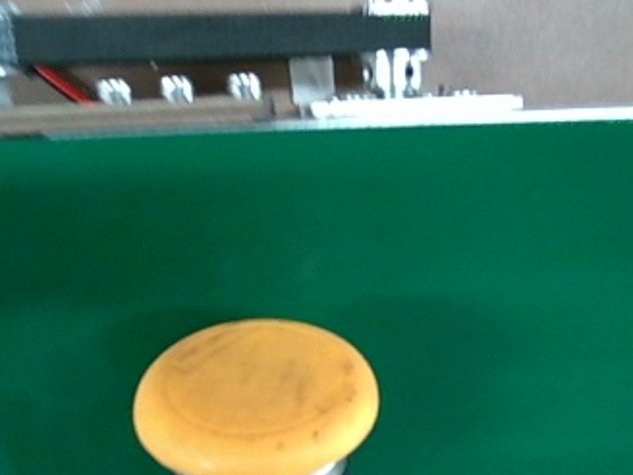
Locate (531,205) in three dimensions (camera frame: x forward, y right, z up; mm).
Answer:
(169, 48, 7)

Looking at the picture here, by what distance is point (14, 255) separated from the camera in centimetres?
16.8

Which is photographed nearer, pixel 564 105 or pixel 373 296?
pixel 373 296

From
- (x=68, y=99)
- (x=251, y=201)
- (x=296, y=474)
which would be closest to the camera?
(x=296, y=474)

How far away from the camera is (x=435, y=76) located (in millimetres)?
230

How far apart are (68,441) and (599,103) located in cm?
18.2

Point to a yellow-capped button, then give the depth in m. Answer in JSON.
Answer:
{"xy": [257, 410], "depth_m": 0.119}

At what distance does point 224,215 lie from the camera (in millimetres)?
167

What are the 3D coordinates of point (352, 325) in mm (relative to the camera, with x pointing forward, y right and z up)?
(173, 8, -20)

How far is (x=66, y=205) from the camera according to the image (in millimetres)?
166

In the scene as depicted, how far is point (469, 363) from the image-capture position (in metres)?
0.17

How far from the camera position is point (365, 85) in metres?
0.20

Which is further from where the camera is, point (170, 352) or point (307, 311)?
point (307, 311)

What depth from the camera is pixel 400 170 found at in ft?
0.54

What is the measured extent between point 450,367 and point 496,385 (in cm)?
1.2

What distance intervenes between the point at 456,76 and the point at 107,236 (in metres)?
0.12

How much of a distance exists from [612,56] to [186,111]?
0.454 ft

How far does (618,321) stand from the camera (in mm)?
175
